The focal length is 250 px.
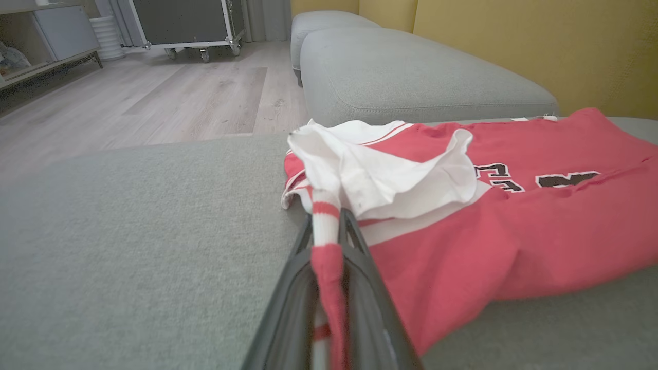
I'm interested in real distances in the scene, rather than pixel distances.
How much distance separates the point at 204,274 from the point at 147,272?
0.04m

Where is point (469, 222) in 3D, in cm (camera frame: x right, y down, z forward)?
(7.9, 1.5, 13.9)

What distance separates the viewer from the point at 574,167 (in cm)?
21.6

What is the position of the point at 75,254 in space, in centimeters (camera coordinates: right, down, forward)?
(-17.7, 4.1, 16.8)

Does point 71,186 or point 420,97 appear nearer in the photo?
point 71,186

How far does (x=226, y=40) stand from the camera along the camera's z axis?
2057 millimetres

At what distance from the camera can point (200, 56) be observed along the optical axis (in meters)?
2.34

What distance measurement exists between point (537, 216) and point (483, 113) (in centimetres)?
45.9

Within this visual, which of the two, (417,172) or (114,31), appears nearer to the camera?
(417,172)

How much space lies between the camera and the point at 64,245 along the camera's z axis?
0.17 metres

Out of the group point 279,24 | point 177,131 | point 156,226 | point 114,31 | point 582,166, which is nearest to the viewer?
point 156,226

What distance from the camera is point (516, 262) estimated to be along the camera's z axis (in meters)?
0.12

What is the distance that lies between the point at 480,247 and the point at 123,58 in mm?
3327

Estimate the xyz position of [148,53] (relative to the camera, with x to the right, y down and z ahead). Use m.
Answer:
(-1.841, -1.455, 2.493)

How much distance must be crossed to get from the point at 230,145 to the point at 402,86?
0.40 m

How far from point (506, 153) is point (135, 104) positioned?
178.4 cm

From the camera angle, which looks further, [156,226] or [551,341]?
[156,226]

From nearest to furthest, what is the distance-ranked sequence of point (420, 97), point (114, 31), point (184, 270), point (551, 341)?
1. point (551, 341)
2. point (184, 270)
3. point (420, 97)
4. point (114, 31)

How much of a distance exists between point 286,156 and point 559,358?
23.2cm

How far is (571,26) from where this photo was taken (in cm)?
55.9

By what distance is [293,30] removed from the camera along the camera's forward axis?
1.63m

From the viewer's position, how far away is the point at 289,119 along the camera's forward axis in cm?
123.9

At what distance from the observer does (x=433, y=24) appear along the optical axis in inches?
45.10
